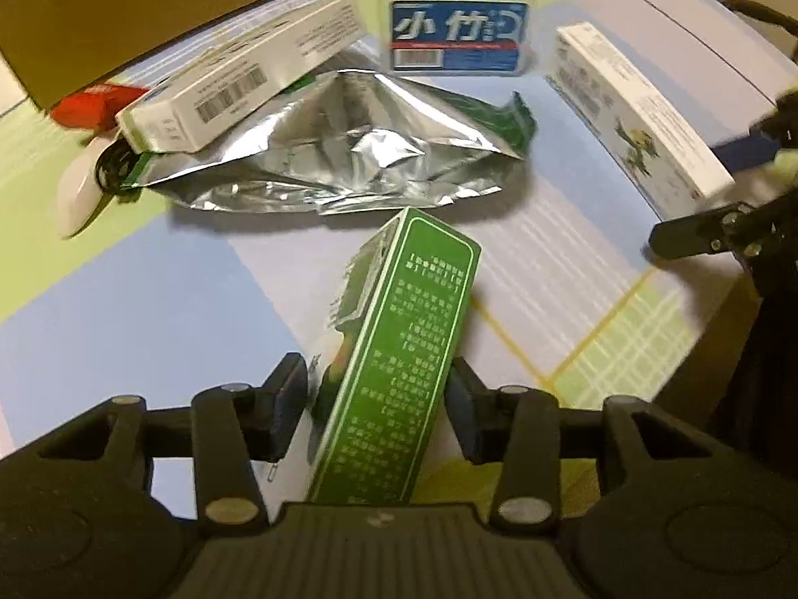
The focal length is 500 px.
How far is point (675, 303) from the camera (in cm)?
21.5
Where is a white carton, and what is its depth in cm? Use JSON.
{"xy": [642, 131], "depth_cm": 21.5}
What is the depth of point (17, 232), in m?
0.23
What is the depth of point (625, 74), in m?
0.22
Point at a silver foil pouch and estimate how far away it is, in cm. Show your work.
Pixel: (351, 140)
Edges: (329, 72), (329, 213)
Span in pixels = 213 - 72 = 141 px
Physical span ~ 6.5 cm
Depth = focal length * physical span / span in pixels = 500 * 6.5 / 141 = 23.0 cm
